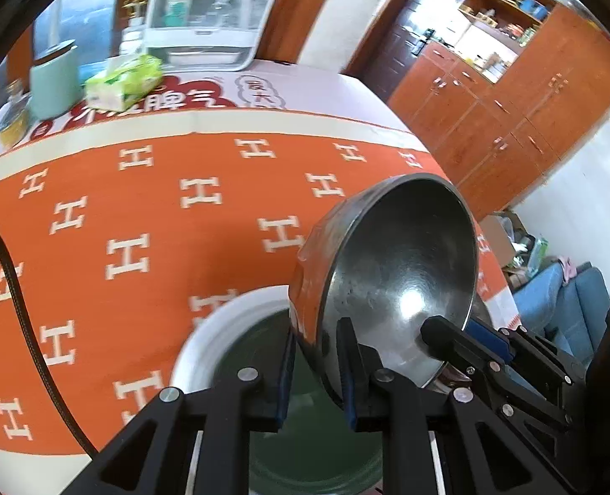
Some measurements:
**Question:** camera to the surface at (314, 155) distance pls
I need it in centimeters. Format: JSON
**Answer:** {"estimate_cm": 39.3}

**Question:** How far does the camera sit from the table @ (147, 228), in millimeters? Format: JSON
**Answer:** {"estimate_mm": 236}

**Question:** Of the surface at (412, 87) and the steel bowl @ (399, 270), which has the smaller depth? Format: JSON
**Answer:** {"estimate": "steel bowl @ (399, 270)"}

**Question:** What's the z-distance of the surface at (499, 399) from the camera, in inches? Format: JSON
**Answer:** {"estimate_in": 2.9}

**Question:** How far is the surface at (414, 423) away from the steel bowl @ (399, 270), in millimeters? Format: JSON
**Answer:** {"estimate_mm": 97}

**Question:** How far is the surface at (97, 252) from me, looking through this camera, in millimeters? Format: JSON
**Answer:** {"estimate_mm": 201}

